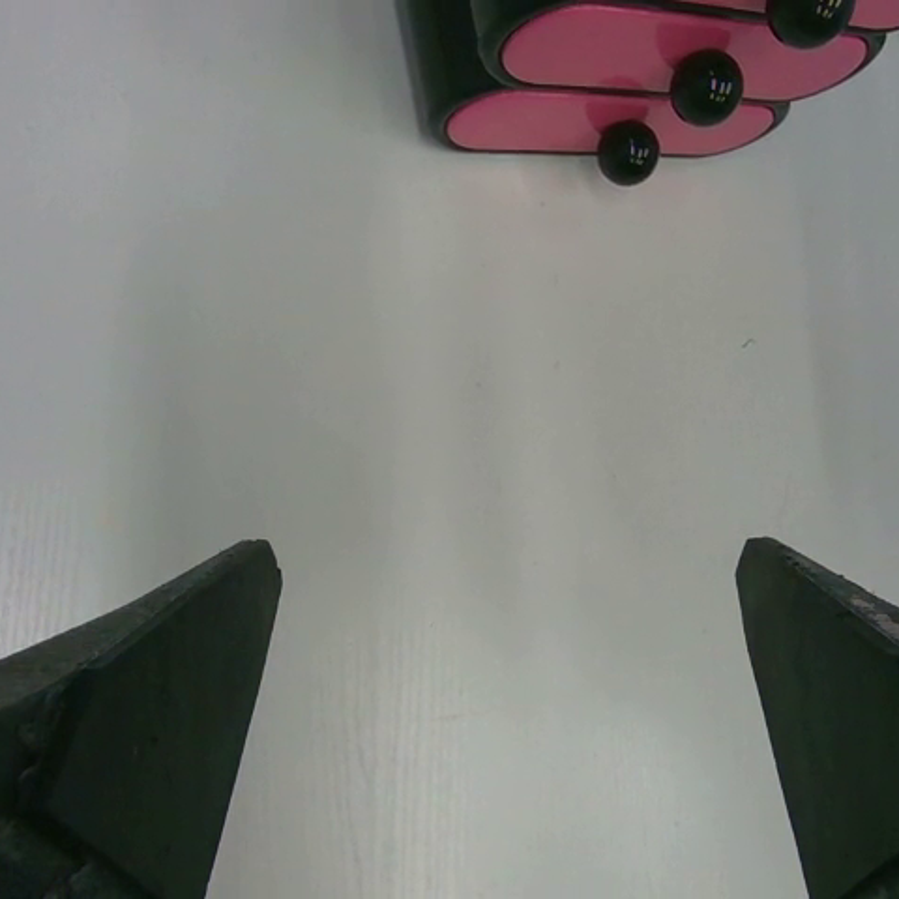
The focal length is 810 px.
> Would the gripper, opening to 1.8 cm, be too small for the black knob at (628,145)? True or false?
True.
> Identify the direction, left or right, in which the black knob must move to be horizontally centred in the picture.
Left.
